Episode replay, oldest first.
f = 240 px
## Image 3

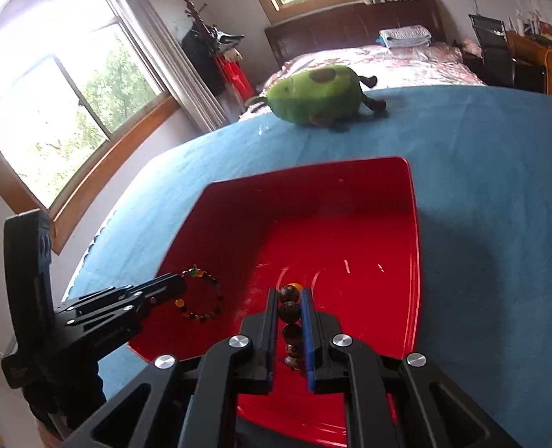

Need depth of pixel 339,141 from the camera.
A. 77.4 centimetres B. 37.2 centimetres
B.

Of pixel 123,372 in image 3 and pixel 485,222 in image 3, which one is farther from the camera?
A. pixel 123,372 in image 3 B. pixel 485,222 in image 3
A.

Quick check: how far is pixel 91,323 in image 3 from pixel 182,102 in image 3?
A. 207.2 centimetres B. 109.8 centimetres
A.

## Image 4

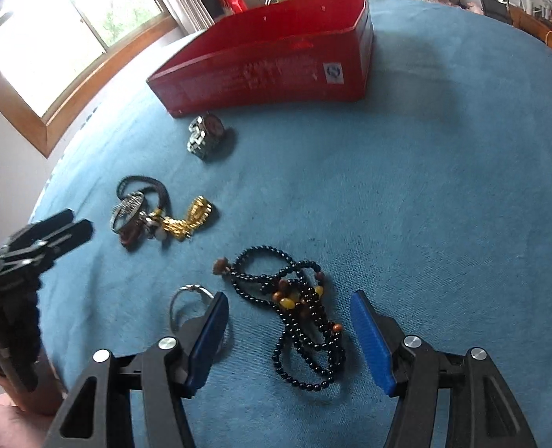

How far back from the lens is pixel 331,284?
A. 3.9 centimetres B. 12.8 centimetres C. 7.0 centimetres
B.

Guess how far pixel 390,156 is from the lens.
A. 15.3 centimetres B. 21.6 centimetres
A.

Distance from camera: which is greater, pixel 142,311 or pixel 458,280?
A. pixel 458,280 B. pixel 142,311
B.

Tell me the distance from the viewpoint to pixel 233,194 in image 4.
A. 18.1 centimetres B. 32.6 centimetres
A.

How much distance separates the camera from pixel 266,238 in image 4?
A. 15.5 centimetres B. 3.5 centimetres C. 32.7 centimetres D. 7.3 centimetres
A.

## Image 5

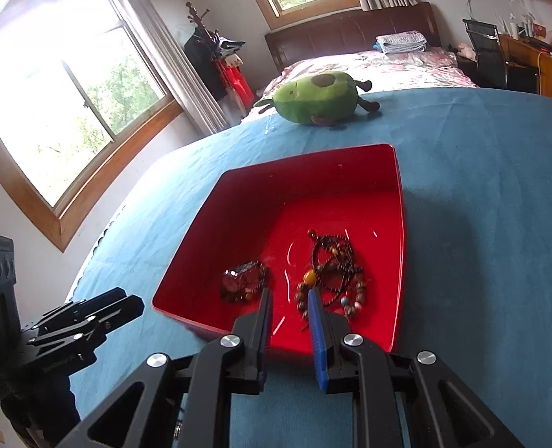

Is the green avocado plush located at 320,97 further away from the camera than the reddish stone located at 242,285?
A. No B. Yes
B.

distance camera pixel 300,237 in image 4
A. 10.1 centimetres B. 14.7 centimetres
B.

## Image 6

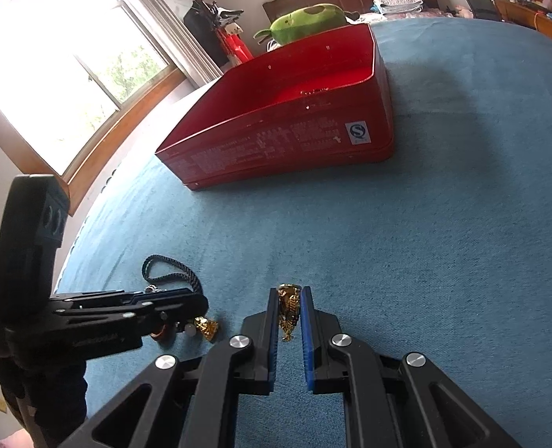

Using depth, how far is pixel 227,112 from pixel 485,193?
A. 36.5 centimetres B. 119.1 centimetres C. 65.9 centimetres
A.

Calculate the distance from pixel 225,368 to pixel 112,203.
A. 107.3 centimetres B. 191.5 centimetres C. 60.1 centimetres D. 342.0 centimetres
C.

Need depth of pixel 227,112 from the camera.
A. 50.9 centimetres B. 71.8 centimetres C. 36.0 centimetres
C.

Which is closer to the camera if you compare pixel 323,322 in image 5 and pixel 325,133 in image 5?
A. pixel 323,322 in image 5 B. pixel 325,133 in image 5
A.

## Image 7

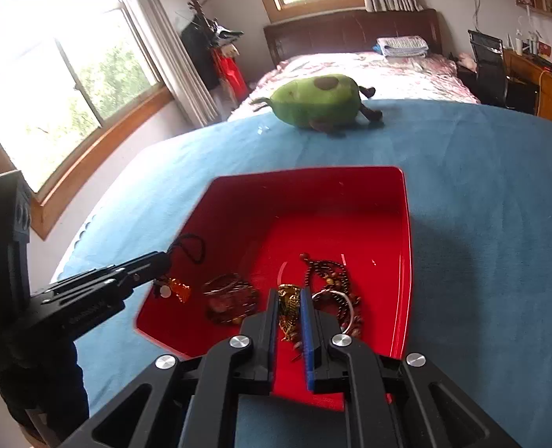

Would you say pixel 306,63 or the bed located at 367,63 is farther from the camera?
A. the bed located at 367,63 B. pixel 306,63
B.

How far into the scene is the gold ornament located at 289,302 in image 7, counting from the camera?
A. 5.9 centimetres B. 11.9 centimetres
B.

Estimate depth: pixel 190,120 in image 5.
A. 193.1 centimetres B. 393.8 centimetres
A.

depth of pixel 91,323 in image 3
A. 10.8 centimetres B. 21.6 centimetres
A.

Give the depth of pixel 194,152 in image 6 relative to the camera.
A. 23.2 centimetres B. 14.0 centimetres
A.

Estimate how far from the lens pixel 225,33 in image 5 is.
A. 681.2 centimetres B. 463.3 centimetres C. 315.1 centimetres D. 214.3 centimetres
D.

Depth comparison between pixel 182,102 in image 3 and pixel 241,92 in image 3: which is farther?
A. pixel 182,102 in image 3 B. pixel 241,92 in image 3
B.

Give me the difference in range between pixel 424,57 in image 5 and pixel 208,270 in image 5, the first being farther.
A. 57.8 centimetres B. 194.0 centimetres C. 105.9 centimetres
C.

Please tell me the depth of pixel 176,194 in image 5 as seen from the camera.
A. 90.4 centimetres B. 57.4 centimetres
B.

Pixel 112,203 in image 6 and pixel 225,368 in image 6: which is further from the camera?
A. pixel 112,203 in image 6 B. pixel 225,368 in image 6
A.

